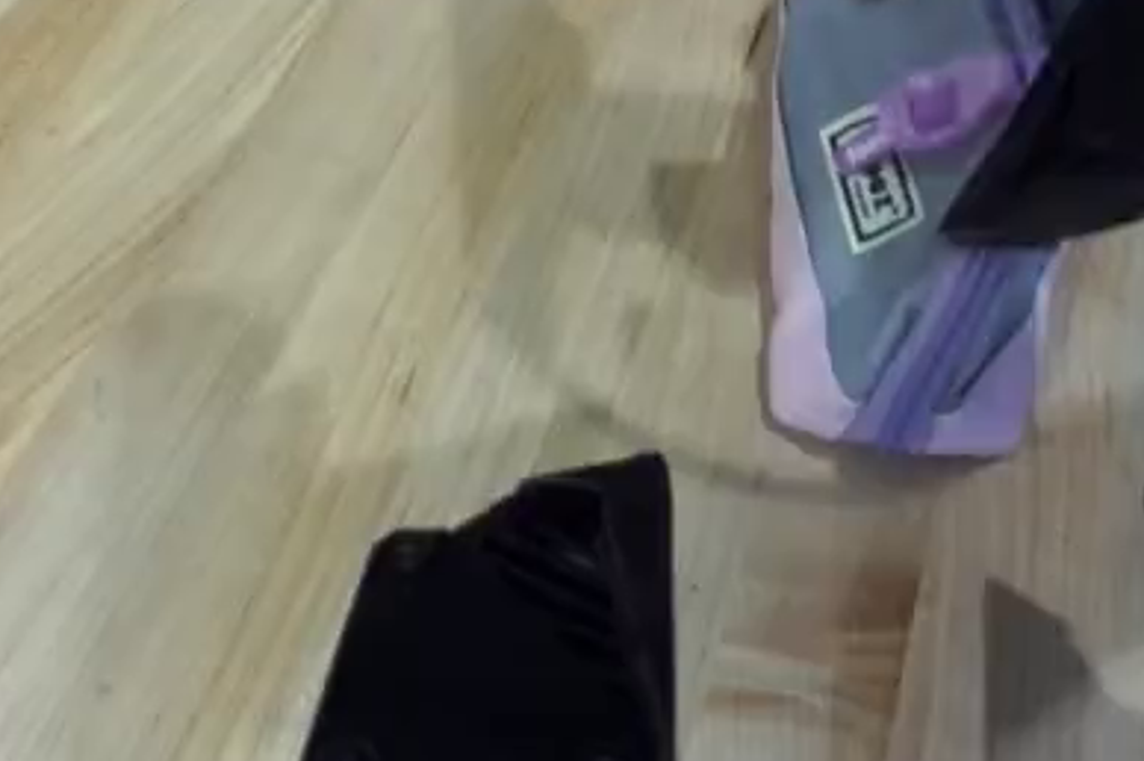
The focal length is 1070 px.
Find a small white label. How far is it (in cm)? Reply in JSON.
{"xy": [877, 199], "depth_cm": 27.7}
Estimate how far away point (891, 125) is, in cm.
26.8
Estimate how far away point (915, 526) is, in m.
0.29
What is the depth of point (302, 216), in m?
0.31
